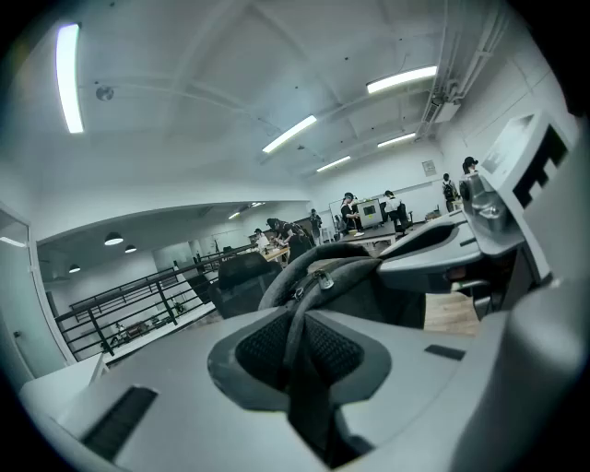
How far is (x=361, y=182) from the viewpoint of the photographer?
491.9 cm

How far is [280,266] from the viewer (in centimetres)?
100.6

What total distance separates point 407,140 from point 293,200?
15.957ft

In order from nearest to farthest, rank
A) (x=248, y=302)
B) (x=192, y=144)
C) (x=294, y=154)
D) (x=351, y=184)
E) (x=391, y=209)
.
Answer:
(x=248, y=302), (x=192, y=144), (x=391, y=209), (x=294, y=154), (x=351, y=184)

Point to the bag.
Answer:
(347,282)

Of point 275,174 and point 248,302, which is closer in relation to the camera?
point 248,302

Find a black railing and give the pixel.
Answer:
[138, 310]

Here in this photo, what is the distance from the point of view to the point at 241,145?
302.2 cm

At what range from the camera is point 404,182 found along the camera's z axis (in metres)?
4.181

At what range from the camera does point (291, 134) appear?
7.335 feet

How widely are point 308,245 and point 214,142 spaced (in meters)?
3.170

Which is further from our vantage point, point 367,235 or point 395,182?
point 395,182

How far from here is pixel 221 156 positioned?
2.973m

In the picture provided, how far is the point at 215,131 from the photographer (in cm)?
231.7

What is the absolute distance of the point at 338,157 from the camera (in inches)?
180.69

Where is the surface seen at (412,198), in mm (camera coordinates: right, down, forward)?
(4414, -1445, 4175)

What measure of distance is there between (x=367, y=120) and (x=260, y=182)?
3589 mm

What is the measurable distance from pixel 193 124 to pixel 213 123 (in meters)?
0.407

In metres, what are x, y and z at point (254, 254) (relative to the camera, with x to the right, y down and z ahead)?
(-0.263, 0.118, 0.911)
